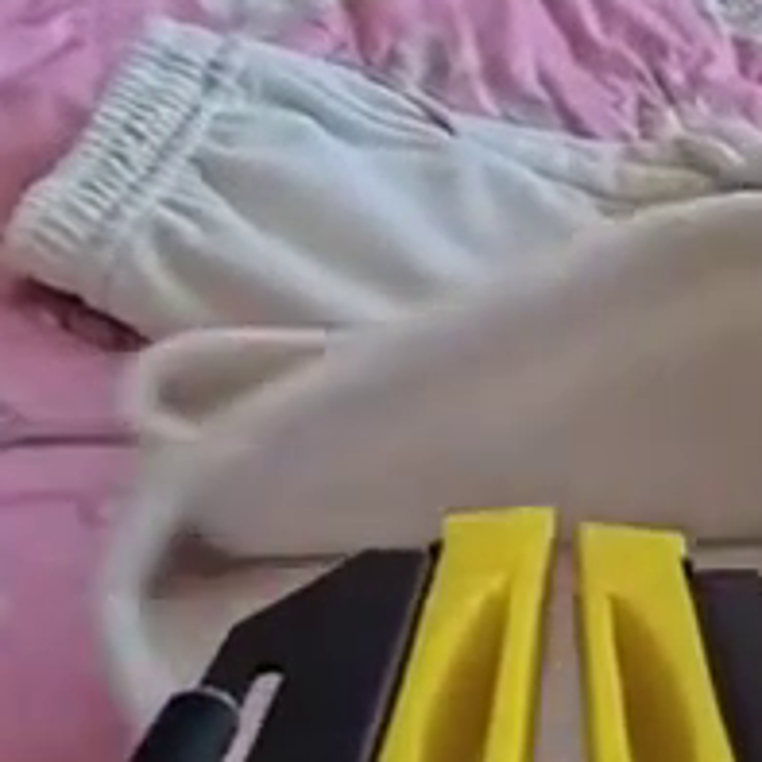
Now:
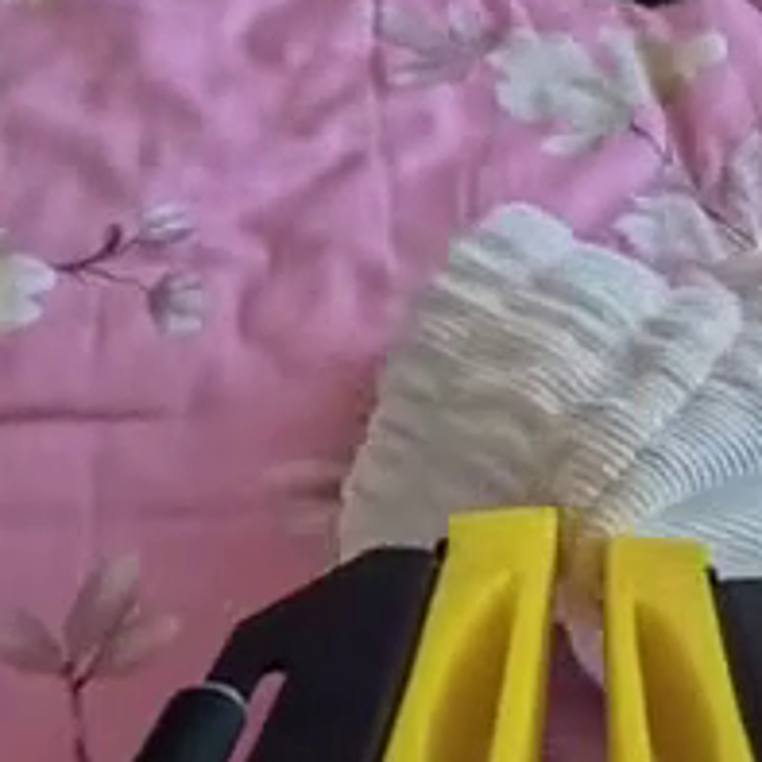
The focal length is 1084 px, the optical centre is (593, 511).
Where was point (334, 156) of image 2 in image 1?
[59, 41]
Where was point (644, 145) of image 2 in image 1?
[323, 34]
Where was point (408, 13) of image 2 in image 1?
out of view
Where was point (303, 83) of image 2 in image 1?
out of view
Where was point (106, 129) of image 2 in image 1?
out of view
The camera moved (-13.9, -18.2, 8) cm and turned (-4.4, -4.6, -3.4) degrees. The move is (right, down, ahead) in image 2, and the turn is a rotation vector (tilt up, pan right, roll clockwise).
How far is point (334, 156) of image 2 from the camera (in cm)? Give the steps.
In image 1: (59, 41)
Lens distortion: too large to triangulate
Depth ≈ 52.0 cm
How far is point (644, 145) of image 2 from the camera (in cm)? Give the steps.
In image 1: (323, 34)
Lens distortion: too large to triangulate
Depth ≈ 60.2 cm
